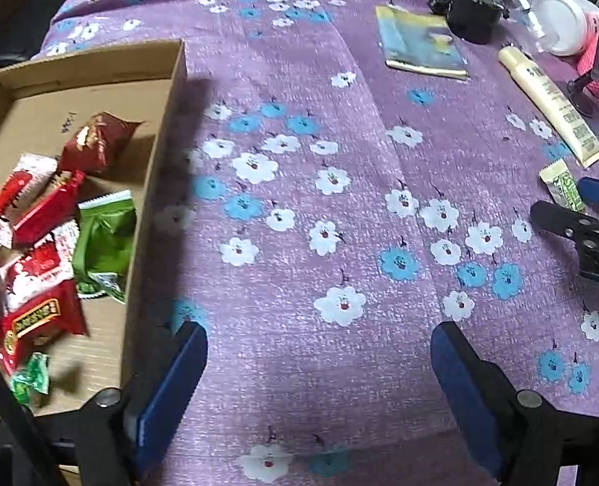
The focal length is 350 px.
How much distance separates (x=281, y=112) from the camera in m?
0.246

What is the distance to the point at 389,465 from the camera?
0.499ft

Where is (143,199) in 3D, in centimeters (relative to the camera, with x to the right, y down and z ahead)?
(-8.0, -2.2, 16.7)

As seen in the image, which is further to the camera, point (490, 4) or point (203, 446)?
point (490, 4)

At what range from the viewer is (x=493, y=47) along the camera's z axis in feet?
0.997

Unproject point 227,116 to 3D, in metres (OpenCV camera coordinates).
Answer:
(-0.054, -0.093, 0.245)

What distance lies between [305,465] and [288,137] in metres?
0.201

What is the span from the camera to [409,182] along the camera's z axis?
0.219 meters

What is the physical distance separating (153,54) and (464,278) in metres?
0.272

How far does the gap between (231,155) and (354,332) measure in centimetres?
13.2

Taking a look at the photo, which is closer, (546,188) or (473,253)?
(473,253)

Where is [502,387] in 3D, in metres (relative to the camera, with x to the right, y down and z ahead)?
(0.051, 0.037, 0.073)

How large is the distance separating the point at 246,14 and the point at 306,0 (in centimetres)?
6.9

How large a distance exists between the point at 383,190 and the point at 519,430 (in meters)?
0.172

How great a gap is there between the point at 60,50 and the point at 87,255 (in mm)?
276

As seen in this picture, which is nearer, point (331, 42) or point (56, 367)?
point (56, 367)

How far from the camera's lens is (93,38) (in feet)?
0.874

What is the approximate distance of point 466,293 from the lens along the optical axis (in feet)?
0.627

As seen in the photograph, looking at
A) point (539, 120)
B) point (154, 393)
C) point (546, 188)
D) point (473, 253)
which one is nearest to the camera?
point (154, 393)

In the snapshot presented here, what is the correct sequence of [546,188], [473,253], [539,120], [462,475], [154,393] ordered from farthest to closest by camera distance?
[539,120]
[546,188]
[473,253]
[462,475]
[154,393]

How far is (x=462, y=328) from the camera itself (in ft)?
0.600

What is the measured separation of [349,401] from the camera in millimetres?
167

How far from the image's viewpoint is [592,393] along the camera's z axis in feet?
0.524
